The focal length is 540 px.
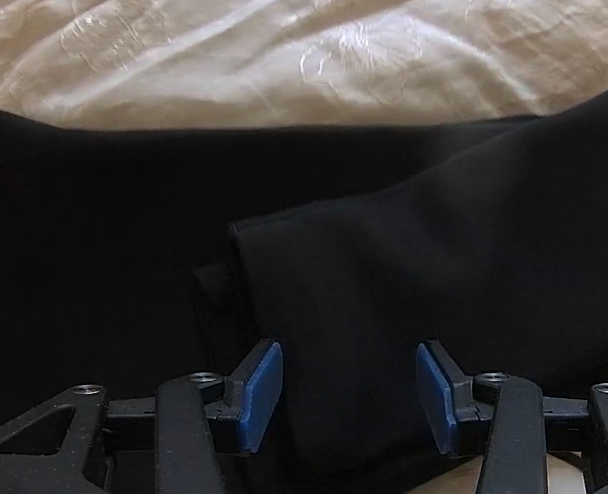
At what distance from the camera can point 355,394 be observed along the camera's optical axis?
17.3 cm

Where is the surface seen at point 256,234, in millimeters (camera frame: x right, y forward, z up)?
(-17, 185, 4)

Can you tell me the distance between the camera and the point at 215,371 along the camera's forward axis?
0.187m

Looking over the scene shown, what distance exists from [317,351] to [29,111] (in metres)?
0.177

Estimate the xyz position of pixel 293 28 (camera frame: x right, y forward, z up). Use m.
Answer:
(-0.006, 0.249, 0.107)

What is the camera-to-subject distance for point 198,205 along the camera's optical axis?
0.659ft

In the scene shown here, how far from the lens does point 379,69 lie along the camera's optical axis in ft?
0.791

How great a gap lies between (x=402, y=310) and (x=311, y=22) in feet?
0.501

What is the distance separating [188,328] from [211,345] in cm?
1.0

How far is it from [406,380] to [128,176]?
0.127 metres

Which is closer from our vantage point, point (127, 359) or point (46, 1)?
point (127, 359)

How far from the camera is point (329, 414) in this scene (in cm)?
16.8

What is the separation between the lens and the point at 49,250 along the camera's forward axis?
0.188 meters

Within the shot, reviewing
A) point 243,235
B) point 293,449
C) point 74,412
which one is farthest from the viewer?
point 243,235

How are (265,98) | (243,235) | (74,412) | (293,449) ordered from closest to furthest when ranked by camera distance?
(74,412), (293,449), (243,235), (265,98)

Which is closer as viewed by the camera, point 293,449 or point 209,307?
point 293,449

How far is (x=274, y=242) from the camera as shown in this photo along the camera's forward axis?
18.5 centimetres

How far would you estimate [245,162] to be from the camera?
0.677 ft

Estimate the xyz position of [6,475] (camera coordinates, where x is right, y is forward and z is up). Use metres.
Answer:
(-0.045, 0.066, -0.034)

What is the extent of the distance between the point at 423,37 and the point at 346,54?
0.043 metres

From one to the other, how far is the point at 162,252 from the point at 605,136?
20.1cm

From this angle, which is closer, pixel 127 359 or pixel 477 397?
pixel 477 397

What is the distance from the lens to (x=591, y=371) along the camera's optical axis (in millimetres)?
190
